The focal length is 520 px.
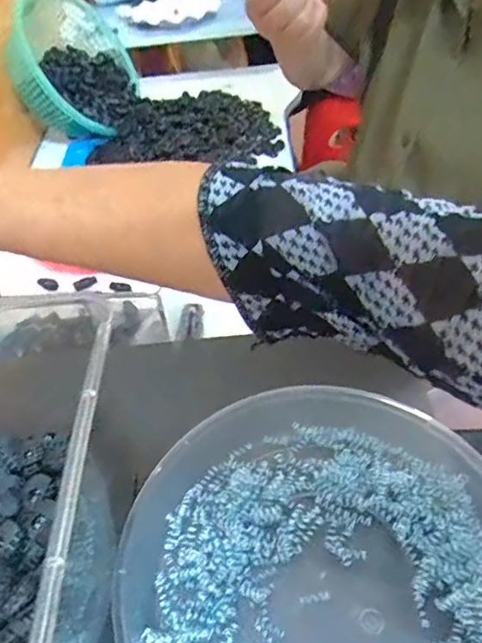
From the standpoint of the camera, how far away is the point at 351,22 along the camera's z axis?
74.7 cm

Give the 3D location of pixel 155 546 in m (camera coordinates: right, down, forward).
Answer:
(-0.055, 0.145, 0.329)

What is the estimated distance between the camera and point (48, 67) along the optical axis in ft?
3.001

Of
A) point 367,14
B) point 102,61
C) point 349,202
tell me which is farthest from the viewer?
point 102,61

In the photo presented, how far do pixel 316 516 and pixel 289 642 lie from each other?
7.5 cm

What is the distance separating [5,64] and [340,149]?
0.795 meters

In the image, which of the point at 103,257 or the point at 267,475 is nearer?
the point at 103,257

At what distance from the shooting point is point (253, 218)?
0.229 metres

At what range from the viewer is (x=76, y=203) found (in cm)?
25.2

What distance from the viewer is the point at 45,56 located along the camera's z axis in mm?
922

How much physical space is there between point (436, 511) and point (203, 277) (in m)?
0.214

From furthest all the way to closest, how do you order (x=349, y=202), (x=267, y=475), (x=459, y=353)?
(x=267, y=475), (x=349, y=202), (x=459, y=353)

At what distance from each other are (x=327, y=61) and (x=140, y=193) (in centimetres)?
66.2

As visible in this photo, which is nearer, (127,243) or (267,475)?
(127,243)

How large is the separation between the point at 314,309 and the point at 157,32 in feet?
3.556

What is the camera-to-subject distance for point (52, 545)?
19.7cm

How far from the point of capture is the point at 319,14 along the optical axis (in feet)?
1.854

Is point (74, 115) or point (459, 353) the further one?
point (74, 115)

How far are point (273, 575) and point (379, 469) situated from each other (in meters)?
0.100

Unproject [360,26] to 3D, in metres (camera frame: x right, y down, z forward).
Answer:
(0.164, -0.404, 0.730)

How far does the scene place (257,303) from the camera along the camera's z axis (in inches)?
9.63

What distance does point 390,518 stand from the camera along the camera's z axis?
327 mm

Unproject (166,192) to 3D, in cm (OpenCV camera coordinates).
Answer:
(-3.3, -5.7, 23.5)
